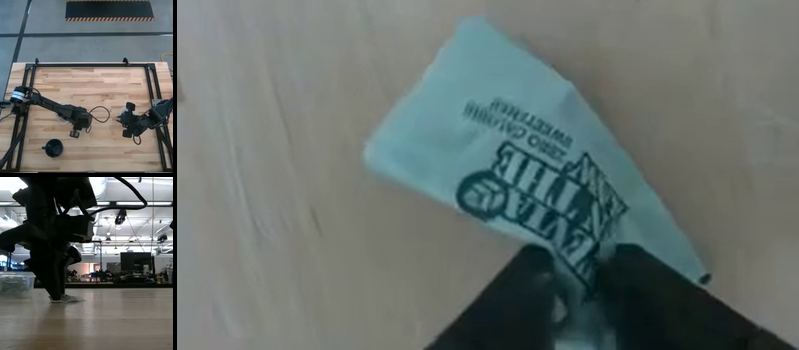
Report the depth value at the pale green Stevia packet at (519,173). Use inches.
3.8 inches
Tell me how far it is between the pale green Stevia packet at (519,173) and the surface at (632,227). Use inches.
0.8 inches
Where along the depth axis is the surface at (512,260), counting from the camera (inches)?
3.9 inches
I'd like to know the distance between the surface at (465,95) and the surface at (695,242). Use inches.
1.8 inches
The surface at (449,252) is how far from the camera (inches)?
4.3 inches
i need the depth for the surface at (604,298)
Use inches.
4.0 inches
